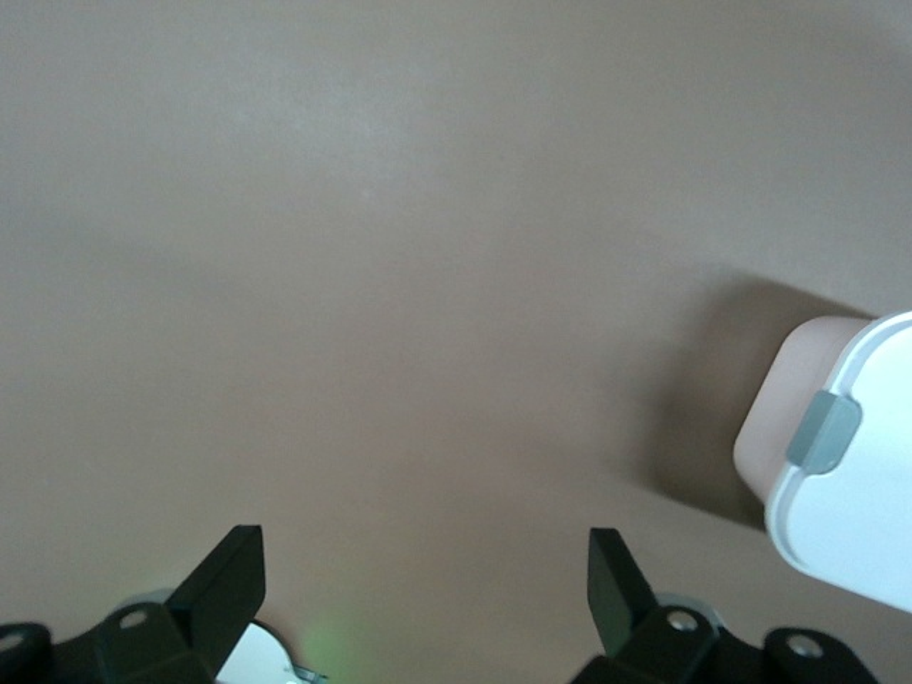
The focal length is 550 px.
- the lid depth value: 0.444m.
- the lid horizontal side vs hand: Right.
